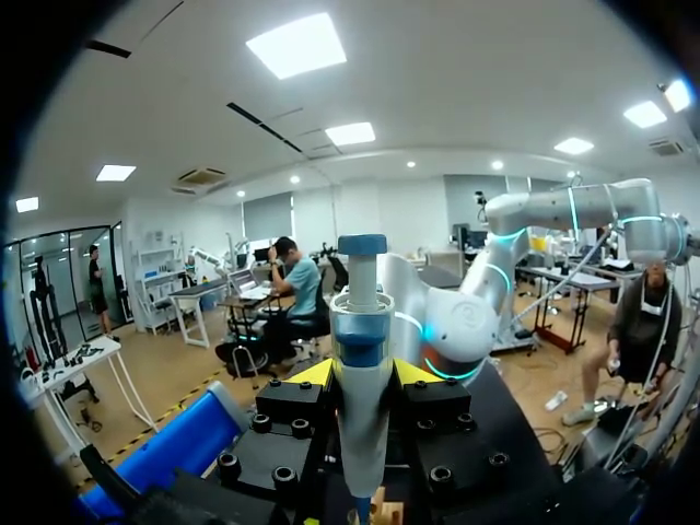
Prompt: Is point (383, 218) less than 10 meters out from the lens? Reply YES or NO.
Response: YES

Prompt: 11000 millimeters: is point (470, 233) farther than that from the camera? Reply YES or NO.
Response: NO

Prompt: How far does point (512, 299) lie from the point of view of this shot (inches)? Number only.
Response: 82

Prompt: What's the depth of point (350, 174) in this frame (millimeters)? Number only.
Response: 4594

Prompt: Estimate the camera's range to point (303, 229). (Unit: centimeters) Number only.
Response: 549

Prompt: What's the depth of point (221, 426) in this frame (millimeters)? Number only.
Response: 205

